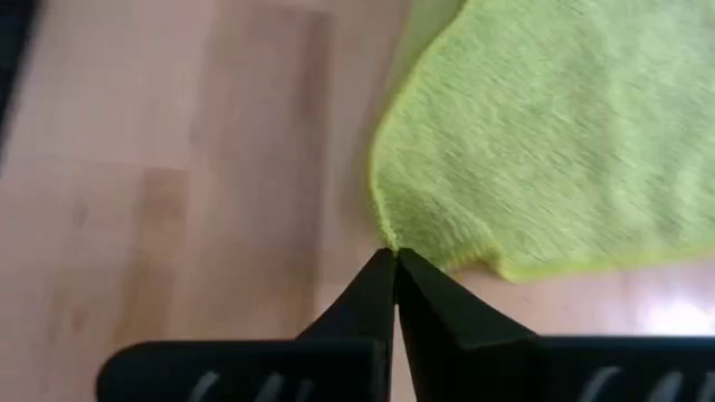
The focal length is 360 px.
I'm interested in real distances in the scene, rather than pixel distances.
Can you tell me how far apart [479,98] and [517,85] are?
20 mm

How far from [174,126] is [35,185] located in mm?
40

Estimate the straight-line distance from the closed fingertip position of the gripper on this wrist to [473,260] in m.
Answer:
0.036

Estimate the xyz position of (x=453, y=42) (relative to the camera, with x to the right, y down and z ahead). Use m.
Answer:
(0.037, -0.065, 0.147)

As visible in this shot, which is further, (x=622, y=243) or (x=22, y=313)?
(x=622, y=243)

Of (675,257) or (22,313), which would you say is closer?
(22,313)

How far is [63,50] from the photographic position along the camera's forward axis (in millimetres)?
109

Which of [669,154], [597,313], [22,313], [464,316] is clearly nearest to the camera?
[464,316]

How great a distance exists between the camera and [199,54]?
0.119m

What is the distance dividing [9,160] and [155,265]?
4.9 centimetres

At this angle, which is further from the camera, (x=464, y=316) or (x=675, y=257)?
(x=675, y=257)

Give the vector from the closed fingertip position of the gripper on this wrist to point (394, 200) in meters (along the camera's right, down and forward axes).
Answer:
(0.001, -0.019, 0.018)

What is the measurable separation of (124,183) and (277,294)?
56mm

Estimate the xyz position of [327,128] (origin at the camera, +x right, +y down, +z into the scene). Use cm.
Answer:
(-1.2, -2.6, 12.6)

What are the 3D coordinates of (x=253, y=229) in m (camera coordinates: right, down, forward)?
(-0.034, 0.008, 0.113)

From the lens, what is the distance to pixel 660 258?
15.2 centimetres

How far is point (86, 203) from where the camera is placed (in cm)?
10.3

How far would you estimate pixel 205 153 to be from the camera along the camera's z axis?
114 millimetres

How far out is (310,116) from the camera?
125 millimetres

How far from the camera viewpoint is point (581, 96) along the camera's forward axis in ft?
0.517

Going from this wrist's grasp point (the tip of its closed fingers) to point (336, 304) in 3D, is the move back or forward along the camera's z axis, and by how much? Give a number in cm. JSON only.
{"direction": "back", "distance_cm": 3.8}

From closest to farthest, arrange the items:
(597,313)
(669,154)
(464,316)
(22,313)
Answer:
1. (464,316)
2. (22,313)
3. (597,313)
4. (669,154)

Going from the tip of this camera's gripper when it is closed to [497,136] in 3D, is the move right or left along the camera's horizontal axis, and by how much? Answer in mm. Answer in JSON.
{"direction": "right", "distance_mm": 43}

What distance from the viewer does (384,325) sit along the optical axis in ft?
0.207

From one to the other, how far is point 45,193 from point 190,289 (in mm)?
48

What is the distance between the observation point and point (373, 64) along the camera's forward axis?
0.445 feet

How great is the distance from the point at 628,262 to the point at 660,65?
0.102 meters
